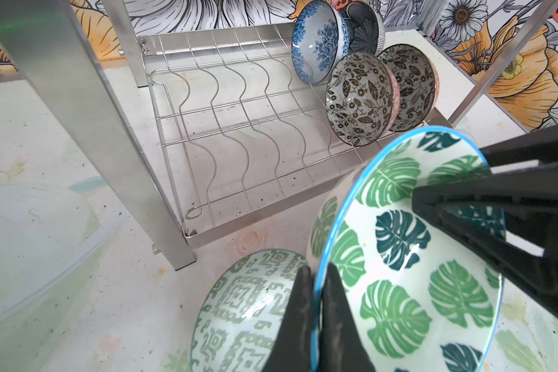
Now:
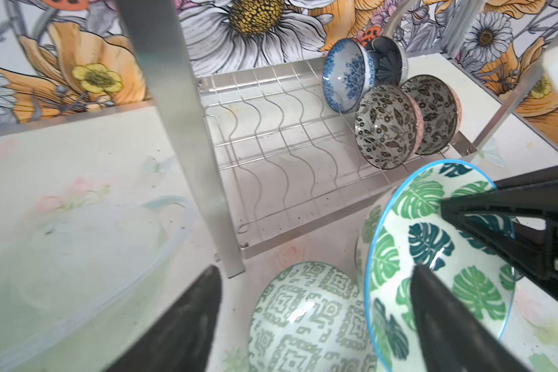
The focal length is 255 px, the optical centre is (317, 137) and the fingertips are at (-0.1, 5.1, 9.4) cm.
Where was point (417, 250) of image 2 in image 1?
[386, 245]
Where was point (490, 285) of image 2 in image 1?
[474, 283]
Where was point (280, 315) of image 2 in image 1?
[236, 310]
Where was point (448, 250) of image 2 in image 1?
[423, 242]
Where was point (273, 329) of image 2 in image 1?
[226, 326]
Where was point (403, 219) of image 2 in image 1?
[369, 209]
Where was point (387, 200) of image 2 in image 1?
[348, 187]
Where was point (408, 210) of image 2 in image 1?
[375, 196]
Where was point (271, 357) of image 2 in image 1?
[223, 359]
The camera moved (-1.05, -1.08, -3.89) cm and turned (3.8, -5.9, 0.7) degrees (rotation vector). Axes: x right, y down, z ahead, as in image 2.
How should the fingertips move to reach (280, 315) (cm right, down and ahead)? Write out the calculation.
Match in image 1: (236, 310)
Lens distortion: small
Corrected for the turn = (236, 310) rotated by (-3.8, 5.9, -0.7) degrees = (263, 332)
Parallax in x = 263 - 280 = -17 px
Pixels from centre = 263 - 317 = -54 px
Depth = (focal length * move right - pixels from centre * move ahead) / parallax = (255 * (-1.05) - (-54) * (-3.89)) / (-17) = (-267.75 - 210.06) / (-17) = -477.81 / (-17) = 28.1 cm
Right of the camera: about -4.1 cm
Down from the camera: about 18.4 cm
Offset = (right, down, depth) - fingertips = (-4.1, 18.4, 28.1) - (-0.1, 5.1, 9.4) = (-4.0, 13.3, 18.7) cm
Would closing now pinch that exact spot? no
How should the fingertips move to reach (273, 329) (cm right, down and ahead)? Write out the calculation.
Match in image 1: (226, 326)
Lens distortion: small
Corrected for the turn = (226, 326) rotated by (-3.8, 5.9, -0.7) degrees = (253, 348)
Parallax in x = 253 - 273 = -20 px
Pixels from centre = 253 - 317 = -64 px
Depth = (focal length * move right - pixels from centre * move ahead) / parallax = (255 * (-1.05) - (-64) * (-3.89)) / (-20) = (-267.75 - 248.96) / (-20) = -516.71 / (-20) = 25.8 cm
Right of the camera: about -4.5 cm
Down from the camera: about 18.2 cm
Offset = (right, down, depth) - fingertips = (-4.5, 18.2, 25.8) - (-0.1, 5.1, 9.4) = (-4.4, 13.1, 16.4) cm
Would closing now pinch that exact spot? no
